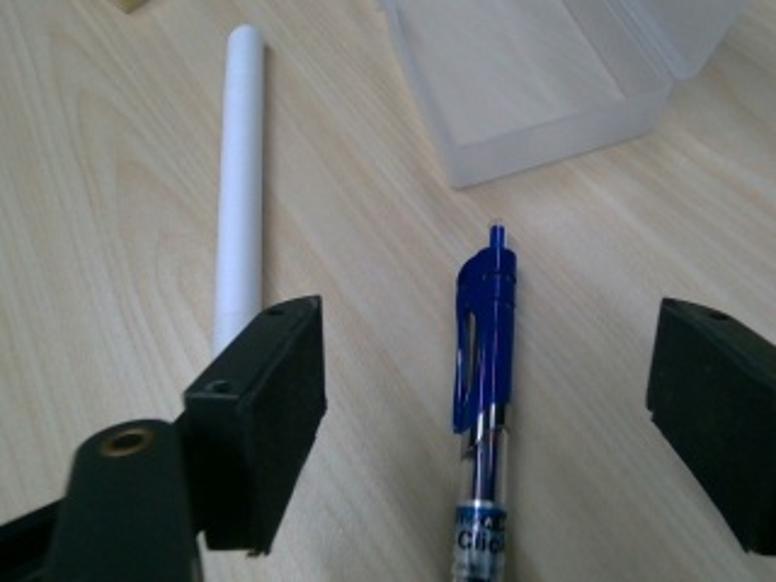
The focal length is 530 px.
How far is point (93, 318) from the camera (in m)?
0.156
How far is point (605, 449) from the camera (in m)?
0.129
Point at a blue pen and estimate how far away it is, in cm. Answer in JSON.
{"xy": [483, 275], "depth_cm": 14.2}
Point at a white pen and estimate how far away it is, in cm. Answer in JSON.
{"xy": [238, 250], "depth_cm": 15.2}
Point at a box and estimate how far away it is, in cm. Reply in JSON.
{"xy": [541, 76], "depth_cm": 18.5}
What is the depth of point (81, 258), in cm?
16.6
